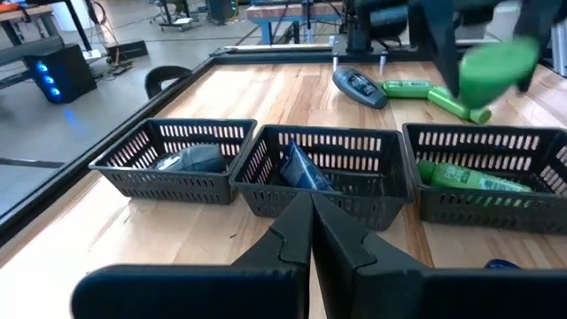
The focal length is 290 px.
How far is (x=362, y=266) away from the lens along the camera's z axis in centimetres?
5.8

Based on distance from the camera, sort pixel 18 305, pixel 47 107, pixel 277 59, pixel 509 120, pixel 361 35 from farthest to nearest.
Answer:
pixel 47 107 > pixel 277 59 > pixel 361 35 > pixel 509 120 > pixel 18 305

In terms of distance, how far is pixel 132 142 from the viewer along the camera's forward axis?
355 millimetres

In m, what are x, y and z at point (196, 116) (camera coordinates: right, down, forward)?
(-0.159, -0.082, 0.511)

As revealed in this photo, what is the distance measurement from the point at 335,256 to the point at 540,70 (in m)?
0.74

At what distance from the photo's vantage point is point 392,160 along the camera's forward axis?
306 millimetres

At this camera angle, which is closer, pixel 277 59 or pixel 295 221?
pixel 295 221

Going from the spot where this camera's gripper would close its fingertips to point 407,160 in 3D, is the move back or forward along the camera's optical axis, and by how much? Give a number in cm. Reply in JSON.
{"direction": "forward", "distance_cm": 16.0}

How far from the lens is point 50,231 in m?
0.30

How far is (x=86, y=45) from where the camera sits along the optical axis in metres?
4.54

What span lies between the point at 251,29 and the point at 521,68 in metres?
5.87

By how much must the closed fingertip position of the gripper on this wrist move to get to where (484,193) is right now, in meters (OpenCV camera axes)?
(0.151, 0.006, 0.122)

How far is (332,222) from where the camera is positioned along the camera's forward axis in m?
0.08

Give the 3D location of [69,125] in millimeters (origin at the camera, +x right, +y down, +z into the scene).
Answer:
(-2132, -367, 2804)

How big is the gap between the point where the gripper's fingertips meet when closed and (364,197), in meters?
0.13

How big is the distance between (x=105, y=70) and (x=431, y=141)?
16.365 ft

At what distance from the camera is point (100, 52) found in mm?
4561

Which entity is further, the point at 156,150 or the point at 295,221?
the point at 156,150

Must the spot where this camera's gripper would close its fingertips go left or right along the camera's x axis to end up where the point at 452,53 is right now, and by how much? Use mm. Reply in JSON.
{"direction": "right", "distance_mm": 112}

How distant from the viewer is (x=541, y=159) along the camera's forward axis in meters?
0.30

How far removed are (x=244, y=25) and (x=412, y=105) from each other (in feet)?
19.54

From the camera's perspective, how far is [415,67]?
25.03 inches

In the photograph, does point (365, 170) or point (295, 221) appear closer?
point (295, 221)

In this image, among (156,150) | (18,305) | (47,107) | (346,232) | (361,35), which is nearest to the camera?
(346,232)

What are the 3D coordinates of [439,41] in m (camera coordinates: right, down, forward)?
(0.116, -0.091, 0.214)

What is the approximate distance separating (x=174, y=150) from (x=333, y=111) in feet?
0.86

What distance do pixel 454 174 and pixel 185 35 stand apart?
6.10m
